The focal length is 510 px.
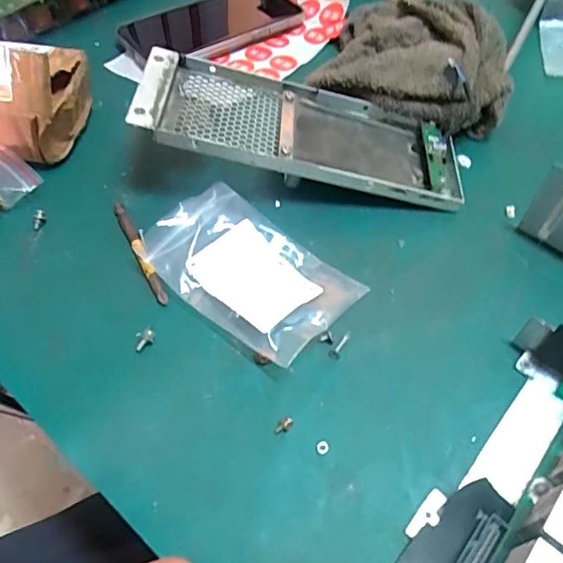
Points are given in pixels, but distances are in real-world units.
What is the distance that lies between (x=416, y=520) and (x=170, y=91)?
0.954ft

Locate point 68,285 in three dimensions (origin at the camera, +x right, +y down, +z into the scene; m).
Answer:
(-0.128, 0.002, 0.307)

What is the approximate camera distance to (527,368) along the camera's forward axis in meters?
0.28

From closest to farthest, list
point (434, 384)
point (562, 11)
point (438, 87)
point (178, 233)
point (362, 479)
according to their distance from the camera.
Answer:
point (362, 479), point (434, 384), point (178, 233), point (438, 87), point (562, 11)

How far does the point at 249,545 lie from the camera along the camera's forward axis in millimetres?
226

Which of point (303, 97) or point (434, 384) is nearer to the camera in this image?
point (434, 384)

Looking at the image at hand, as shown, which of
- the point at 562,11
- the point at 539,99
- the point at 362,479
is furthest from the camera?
the point at 562,11

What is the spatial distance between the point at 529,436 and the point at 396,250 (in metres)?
0.13

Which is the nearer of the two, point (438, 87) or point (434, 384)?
point (434, 384)

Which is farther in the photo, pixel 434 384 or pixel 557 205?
pixel 557 205

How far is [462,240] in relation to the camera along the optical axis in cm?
33.9

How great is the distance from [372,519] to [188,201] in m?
0.20

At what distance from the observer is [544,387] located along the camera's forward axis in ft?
0.90

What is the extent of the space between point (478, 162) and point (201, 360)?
25.6 centimetres

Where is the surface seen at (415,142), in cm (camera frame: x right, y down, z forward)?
(9.9, -10.2, 37.6)

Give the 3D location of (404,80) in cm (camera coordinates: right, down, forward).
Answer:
(8.8, -14.5, 36.8)

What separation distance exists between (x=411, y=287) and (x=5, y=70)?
0.28m

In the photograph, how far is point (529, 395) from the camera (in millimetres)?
270

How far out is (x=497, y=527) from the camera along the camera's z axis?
220mm

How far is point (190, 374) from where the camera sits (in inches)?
10.64

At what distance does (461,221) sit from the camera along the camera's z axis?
0.35m

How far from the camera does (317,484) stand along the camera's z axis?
9.51 inches

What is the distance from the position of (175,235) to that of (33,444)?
0.93m
